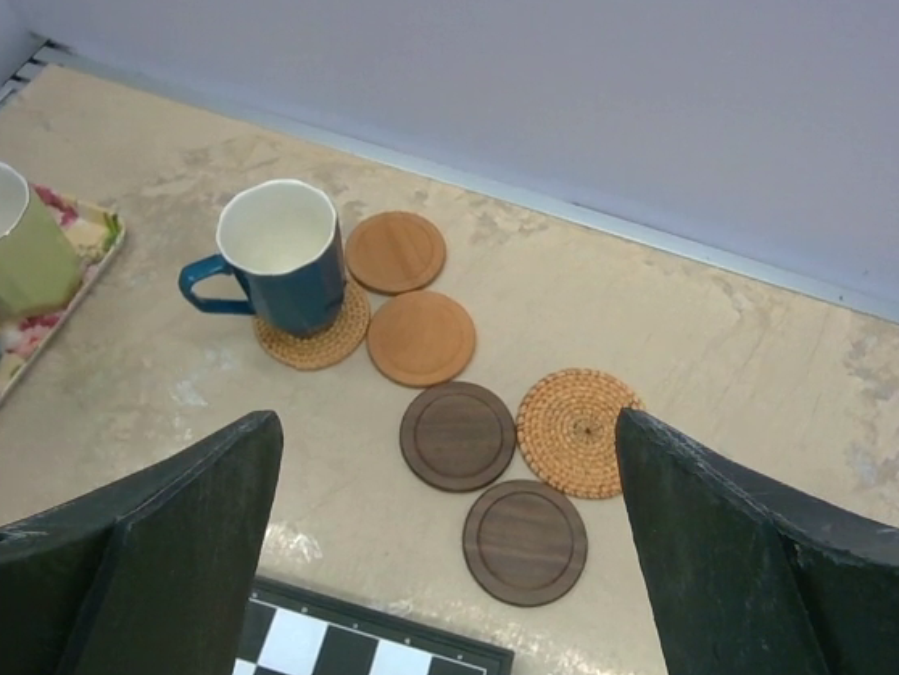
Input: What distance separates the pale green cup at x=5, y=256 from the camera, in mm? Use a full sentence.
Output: From the viewpoint of this photo, the pale green cup at x=5, y=256 is 448 millimetres away.
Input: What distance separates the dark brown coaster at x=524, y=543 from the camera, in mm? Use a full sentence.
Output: From the viewpoint of this photo, the dark brown coaster at x=524, y=543 is 458 millimetres away.
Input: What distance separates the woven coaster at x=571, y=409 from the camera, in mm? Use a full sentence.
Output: From the viewpoint of this photo, the woven coaster at x=571, y=409 is 508 millimetres away.
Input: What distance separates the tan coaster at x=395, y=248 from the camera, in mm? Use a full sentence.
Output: From the viewpoint of this photo, the tan coaster at x=395, y=248 is 573 millimetres away.
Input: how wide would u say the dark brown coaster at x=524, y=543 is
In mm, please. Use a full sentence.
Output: The real width of the dark brown coaster at x=524, y=543 is roughly 90 millimetres.
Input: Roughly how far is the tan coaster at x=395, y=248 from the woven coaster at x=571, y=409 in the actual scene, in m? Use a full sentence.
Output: As the crow flies, the tan coaster at x=395, y=248 to the woven coaster at x=571, y=409 is 0.212 metres.
